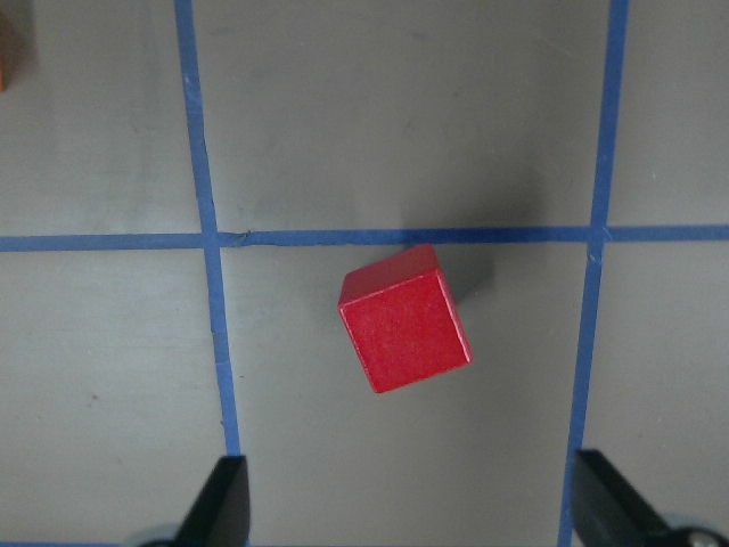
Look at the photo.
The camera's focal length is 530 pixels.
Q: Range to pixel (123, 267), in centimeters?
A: 33.5 centimeters
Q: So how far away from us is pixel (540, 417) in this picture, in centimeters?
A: 35.4 centimeters
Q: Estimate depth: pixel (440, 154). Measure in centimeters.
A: 30.7 centimeters
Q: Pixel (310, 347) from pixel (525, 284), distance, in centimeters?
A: 14.2 centimeters
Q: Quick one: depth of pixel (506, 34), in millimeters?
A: 288 millimeters
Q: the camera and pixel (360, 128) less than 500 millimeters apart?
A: yes
